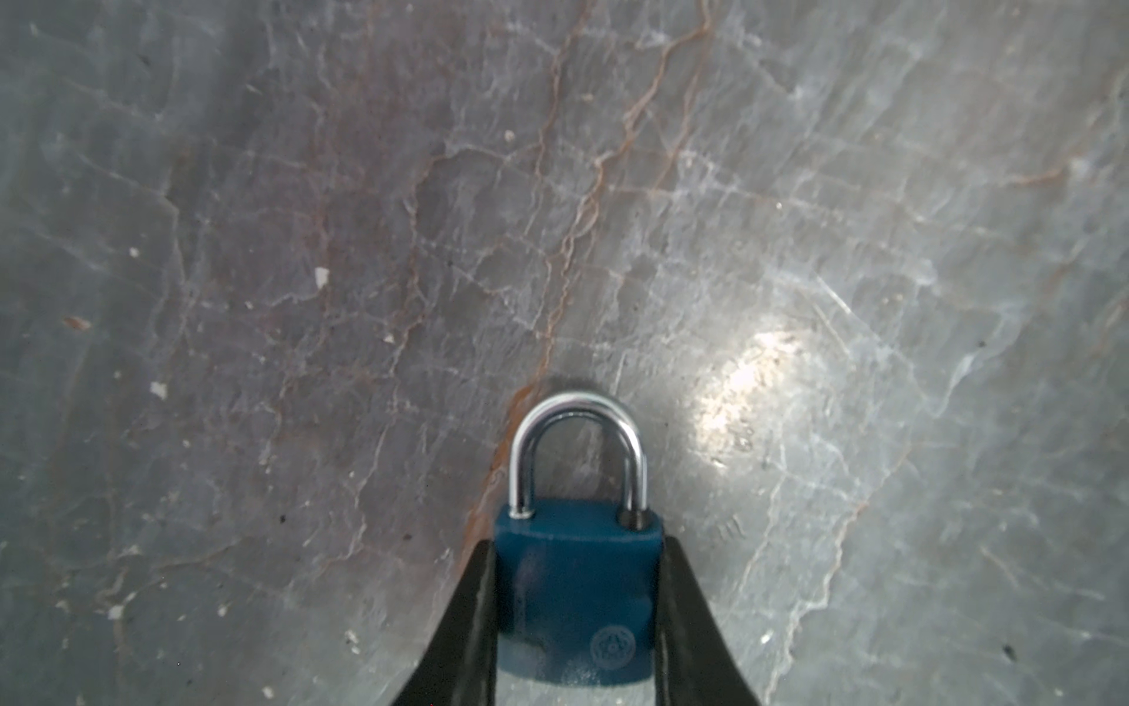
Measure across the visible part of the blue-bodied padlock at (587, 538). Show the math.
Actual span ≈ 3.6 cm
Endpoints: (494, 538), (662, 538)
Span in the image = 662 − 494 = 168 px
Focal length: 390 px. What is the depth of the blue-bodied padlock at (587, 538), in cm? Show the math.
Distance = focal length × actual span ÷ span in the image = 390 × 3.6 ÷ 168 = 8.4 cm
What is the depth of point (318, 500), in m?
0.102
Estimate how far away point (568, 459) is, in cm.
9.7
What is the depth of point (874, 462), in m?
0.093
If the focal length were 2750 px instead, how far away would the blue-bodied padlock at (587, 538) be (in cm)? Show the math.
Distance = focal length × actual span ÷ span in the image = 2750 × 3.6 ÷ 168 = 58.9 cm
